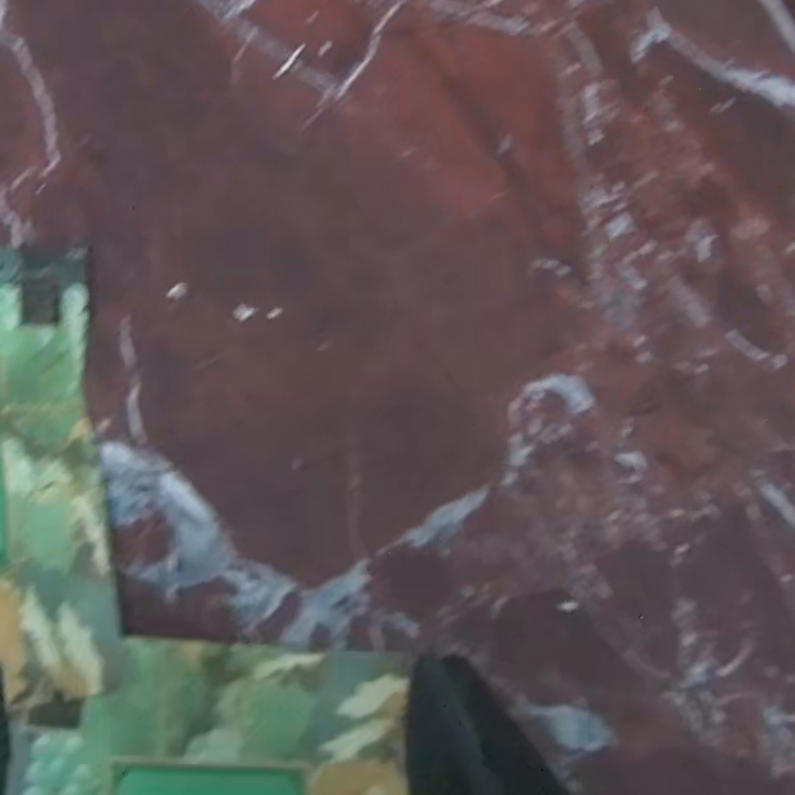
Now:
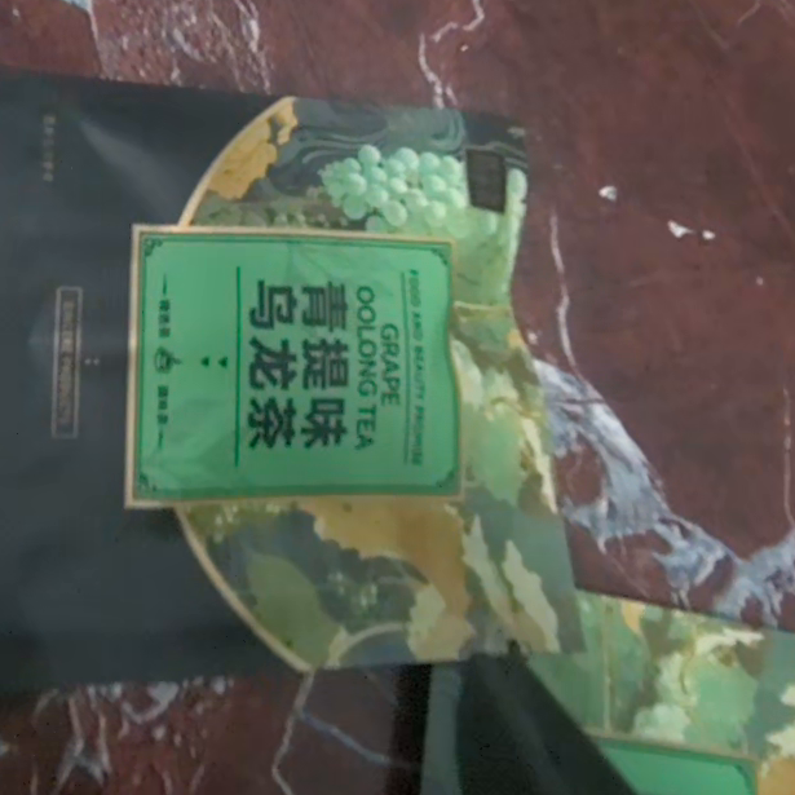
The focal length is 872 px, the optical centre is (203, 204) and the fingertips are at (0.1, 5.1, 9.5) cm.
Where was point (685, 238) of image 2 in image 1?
[252, 319]
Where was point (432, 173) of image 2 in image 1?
out of view
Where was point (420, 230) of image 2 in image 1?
out of view
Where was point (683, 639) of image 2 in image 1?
[242, 668]
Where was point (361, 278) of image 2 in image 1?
out of view
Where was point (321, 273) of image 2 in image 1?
out of view
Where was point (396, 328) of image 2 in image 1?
out of view
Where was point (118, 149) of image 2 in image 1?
out of view
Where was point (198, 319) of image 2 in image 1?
out of view
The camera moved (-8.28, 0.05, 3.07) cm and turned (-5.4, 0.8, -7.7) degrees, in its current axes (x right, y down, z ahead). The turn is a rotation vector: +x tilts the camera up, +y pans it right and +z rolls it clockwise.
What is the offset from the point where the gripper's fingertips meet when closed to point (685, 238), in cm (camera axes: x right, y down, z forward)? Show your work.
In image 1: (252, 319)
Lens distortion: small
With the camera's turn undone = (252, 319) rotated by (5.4, -0.8, 7.7) degrees = (229, 241)
Shift in x = 229 − 685 = -456 px
Pixels from centre = 229 − 203 = 26 px
Depth = (focal length × move right − pixels from centre × move ahead) ÷ shift = (872 × (-8.28) − 26 × 3.07) ÷ (-456) = (-7220.16 − 79.82) ÷ (-456) = -7299.98 ÷ (-456) = 16.0 cm
Right of the camera = (x − centre x) × depth ÷ focal length = (685 − 203) × 16.0 ÷ 872 = 8.8 cm
Down from the camera = (y − centre y) × depth ÷ focal length = (238 − 204) × 16.0 ÷ 872 = 0.6 cm
From the fingertips = (right, down, depth) − fingertips = (8.8, 0.6, 16.0) − (0.1, 5.1, 9.5) = (8.7, -4.5, 6.5) cm
Between the fingers? no
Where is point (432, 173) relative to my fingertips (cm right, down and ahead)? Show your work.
In image 1: out of view, so can't triangulate
Estimated depth ≈ 14.2 cm
Right of the camera = (x − centre x) × depth ÷ focal length = (432 − 203) × 14.2 ÷ 872 = 3.7 cm
Down from the camera = (y − centre y) × depth ÷ focal length = (173 − 204) × 14.2 ÷ 872 = -0.5 cm
From the fingertips = (right, down, depth) − fingertips = (3.7, -0.5, 14.2) − (0.1, 5.1, 9.5) = (3.6, -5.6, 4.7) cm
Between the fingers? no
